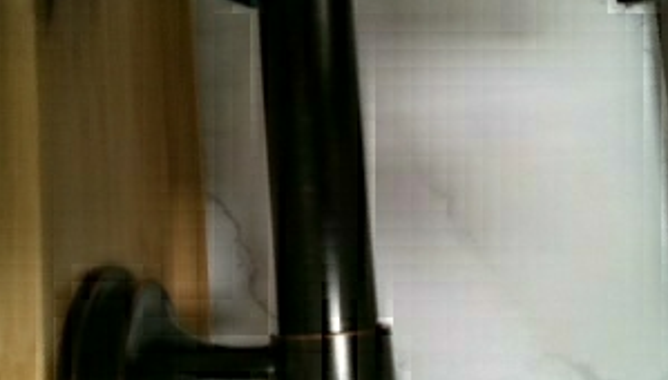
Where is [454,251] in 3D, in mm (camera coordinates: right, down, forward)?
(40, 20, 230)

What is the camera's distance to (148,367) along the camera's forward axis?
0.128 metres

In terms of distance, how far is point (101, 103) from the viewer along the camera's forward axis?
0.145 meters

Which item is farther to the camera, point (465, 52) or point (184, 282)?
point (465, 52)

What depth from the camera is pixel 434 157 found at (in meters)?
0.233

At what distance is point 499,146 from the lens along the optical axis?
0.762 feet

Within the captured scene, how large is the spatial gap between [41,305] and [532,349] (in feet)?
0.558

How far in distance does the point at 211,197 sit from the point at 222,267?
0.023 meters

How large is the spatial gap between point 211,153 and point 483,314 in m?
0.104

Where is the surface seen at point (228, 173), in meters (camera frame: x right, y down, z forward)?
(-0.035, -0.006, 0.229)

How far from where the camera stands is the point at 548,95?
0.765 ft

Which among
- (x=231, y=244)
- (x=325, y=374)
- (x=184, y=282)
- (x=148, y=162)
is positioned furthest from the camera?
(x=231, y=244)

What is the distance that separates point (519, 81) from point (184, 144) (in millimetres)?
113

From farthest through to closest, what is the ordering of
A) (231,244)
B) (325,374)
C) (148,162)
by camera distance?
(231,244), (148,162), (325,374)

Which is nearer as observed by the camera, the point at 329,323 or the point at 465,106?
the point at 329,323

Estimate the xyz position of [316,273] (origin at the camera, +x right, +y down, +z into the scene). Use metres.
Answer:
(-0.004, 0.017, 0.137)

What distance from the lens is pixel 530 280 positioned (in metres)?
0.228

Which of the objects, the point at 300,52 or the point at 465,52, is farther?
the point at 465,52

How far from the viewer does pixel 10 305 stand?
98 mm

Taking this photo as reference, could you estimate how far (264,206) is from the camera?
0.228 m

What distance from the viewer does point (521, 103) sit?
233 millimetres

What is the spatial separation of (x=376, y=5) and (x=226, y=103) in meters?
0.062
